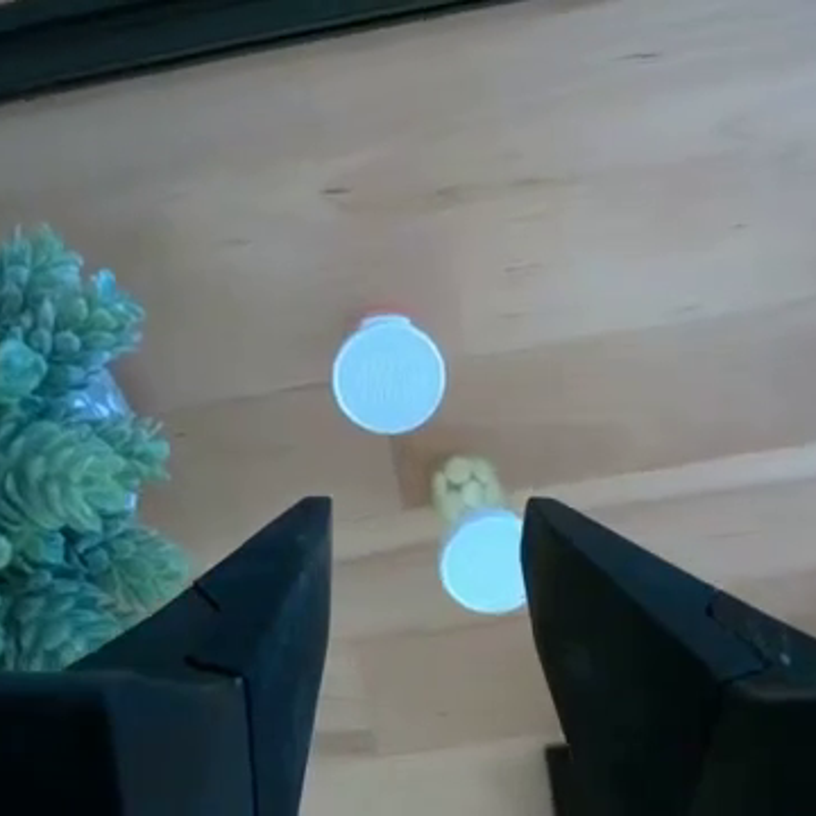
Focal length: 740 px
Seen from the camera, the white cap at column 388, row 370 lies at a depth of 169mm.
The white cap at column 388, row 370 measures 26mm across.
